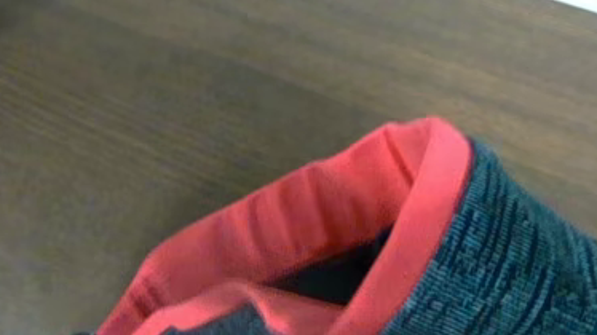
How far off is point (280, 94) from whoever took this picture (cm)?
36.6cm.

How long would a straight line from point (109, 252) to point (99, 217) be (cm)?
2.6cm.

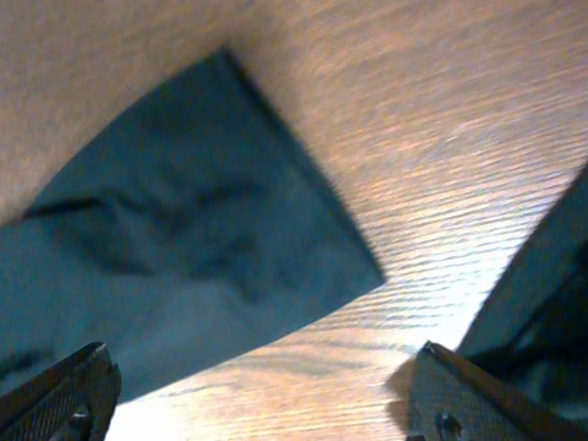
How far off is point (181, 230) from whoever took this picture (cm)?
19.1cm.

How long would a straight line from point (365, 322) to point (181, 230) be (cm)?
9.8cm.

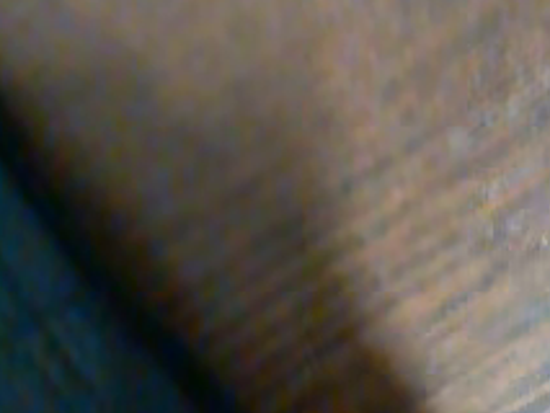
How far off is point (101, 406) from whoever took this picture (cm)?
10.5cm.

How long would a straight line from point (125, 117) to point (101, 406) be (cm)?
3.6cm.

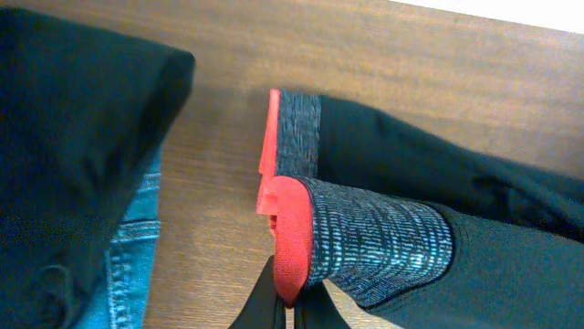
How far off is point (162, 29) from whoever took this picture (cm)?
30.0cm.

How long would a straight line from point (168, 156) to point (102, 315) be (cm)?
12.8cm.

